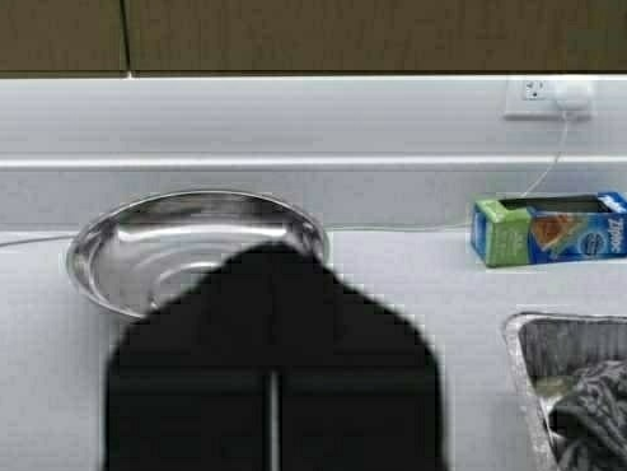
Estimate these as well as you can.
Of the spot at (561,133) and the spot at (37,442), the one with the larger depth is the spot at (561,133).
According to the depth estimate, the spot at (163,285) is 0.910 m from the camera.
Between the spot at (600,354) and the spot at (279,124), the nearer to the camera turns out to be the spot at (600,354).
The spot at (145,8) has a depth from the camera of 0.612 m.
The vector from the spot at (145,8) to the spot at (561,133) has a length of 0.569 m.
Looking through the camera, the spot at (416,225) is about 1.043 m away.
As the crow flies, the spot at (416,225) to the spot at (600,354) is 0.312 m.
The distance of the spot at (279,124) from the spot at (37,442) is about 0.456 m.
